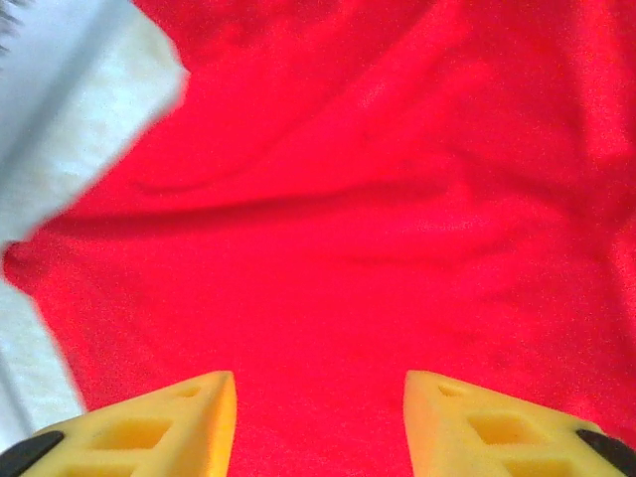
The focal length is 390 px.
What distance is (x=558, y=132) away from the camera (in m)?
0.18

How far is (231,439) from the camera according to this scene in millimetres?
90

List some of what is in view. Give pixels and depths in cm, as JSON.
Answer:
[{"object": "red t-shirt", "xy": [368, 220], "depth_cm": 23.1}]

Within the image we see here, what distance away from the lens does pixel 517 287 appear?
198 millimetres

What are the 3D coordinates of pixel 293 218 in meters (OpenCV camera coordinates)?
(-0.016, -0.016, 0.257)

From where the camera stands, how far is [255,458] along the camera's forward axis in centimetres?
32.4

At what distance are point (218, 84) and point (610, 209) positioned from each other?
0.24 meters

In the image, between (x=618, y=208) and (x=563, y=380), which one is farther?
(x=563, y=380)

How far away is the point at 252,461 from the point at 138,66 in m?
0.33

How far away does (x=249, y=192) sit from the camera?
271 mm

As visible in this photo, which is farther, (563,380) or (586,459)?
(563,380)

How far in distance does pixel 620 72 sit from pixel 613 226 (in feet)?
0.21

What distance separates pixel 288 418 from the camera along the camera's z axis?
29.6 cm

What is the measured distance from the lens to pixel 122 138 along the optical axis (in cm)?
33.2

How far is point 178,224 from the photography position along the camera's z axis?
0.31m

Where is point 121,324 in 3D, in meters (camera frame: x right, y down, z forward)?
(-0.197, 0.082, 0.390)

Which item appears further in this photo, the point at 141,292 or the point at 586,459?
the point at 141,292

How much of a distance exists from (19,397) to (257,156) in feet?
1.98
